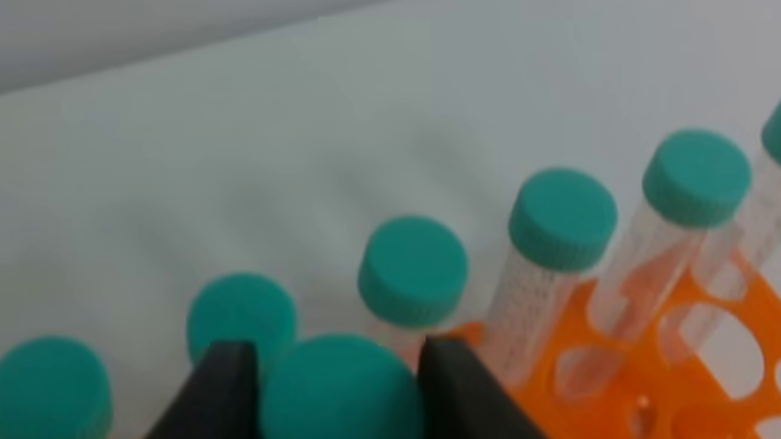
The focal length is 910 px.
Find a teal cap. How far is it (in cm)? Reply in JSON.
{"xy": [47, 402], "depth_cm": 15.7}
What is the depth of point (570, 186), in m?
0.197
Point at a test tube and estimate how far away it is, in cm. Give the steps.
Location: (414, 271)
Opposite edges: (365, 253), (452, 312)
Size in the image = √((452 - 365)² + (312 - 253)²) = 105 px
Real size ≈ 2.1 cm
Distance = focal length × real size / size in the image = 910 × 2.1 / 105 = 18.2 cm
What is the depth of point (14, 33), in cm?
36.2
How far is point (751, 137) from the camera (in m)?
0.376
